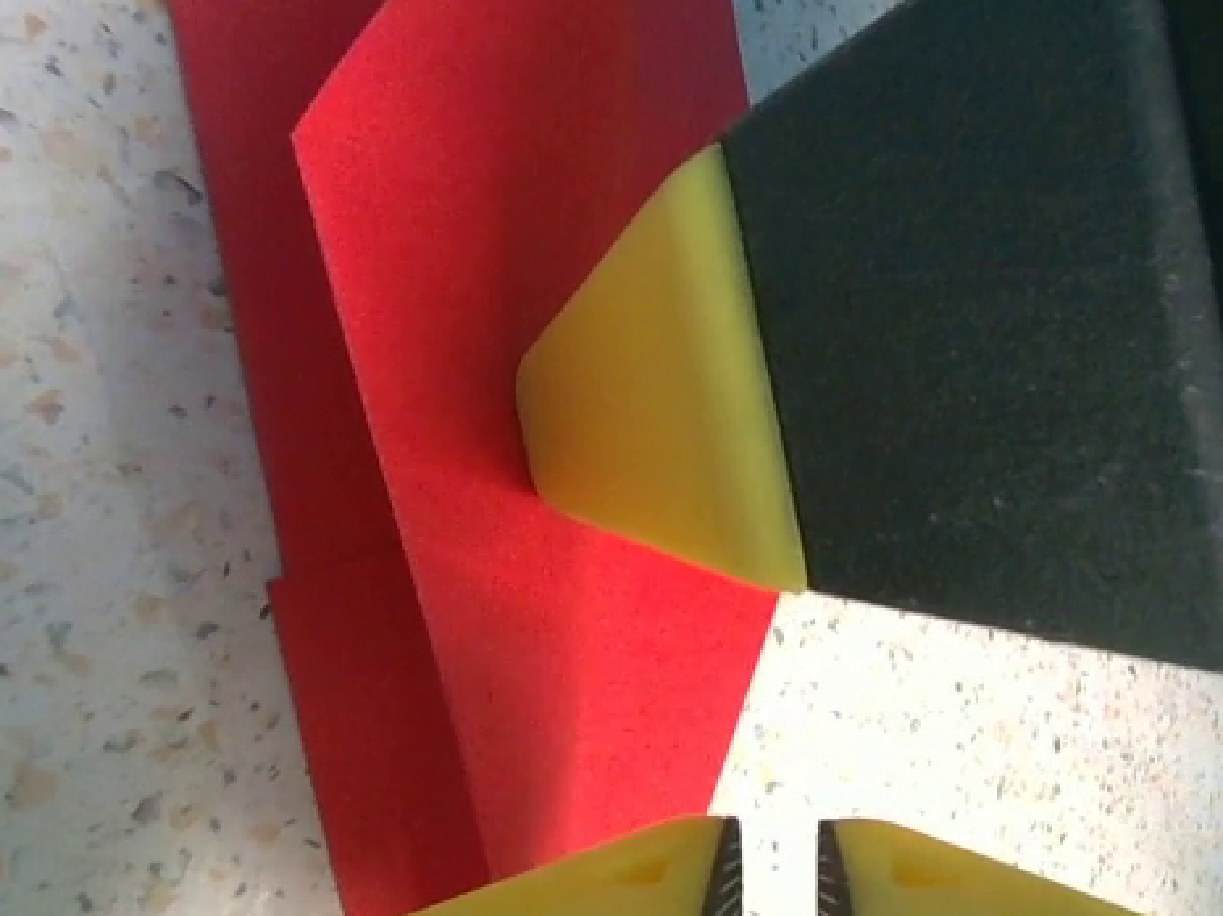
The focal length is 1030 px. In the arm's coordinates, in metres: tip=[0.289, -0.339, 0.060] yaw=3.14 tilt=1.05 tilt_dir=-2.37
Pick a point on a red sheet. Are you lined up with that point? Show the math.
Red sheet: pixel (516, 683)
Spot straight below the gripper: (478, 819)
Offset right in the image ~ 0.003 m
Offset up in the image ~ 0.016 m
Image right, in the arm's axes = (cos(yaw), sin(yaw)) = (cos(3.14), sin(3.14)) = (-1.000, 0.002)
Image up, in the arm's axes = (-sin(yaw), cos(yaw)) = (-0.002, -1.000)
Move = offset right * image right + offset up * image up = 0.003 * (-1.000, 0.002) + 0.016 * (-0.002, -1.000) = (-0.003, -0.016) m
Target = tip + move = (0.289, -0.339) + (-0.003, -0.016) = (0.286, -0.355) m
Length of the move = sqrt((-0.003)**2 + (-0.016)**2) = 0.016 m
Lined up (within 0.02 m)? 0.016 < 0.02, so yes
